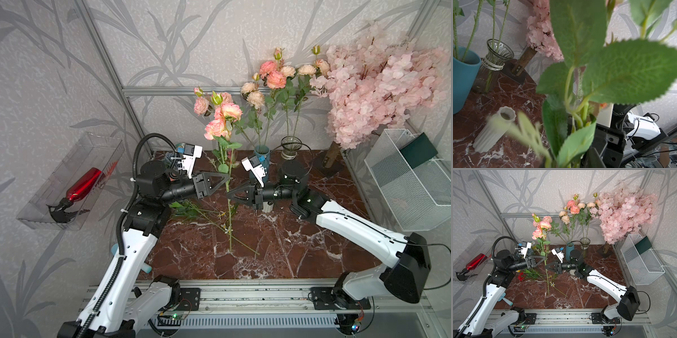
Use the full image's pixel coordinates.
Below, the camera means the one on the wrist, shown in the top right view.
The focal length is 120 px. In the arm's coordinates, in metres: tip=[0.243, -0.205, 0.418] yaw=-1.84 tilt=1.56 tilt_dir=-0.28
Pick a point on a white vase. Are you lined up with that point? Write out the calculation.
White vase: pixel (494, 130)
Where the gripper would land if it went straight down: (571, 153)
Gap right in the image ~ -0.058 m
Gap up in the image ~ 0.180 m
Image right, in the arm's axes = (cos(yaw), sin(yaw)) = (cos(-1.84), sin(-1.84)) = (-0.266, -0.964)
Image up, in the arm's axes = (-sin(yaw), cos(yaw)) = (0.964, -0.266)
Move = gap right * image right + gap up * image up = -0.058 * (-0.266, -0.964) + 0.180 * (0.964, -0.266) = (0.189, 0.008) m
Goal = tip + move = (0.243, -0.205) + (0.189, 0.008) = (0.432, -0.197) m
Length of the move = sqrt(0.189**2 + 0.008**2) = 0.189 m
Lined up (within 0.02 m)? 0.189 >= 0.02, so no
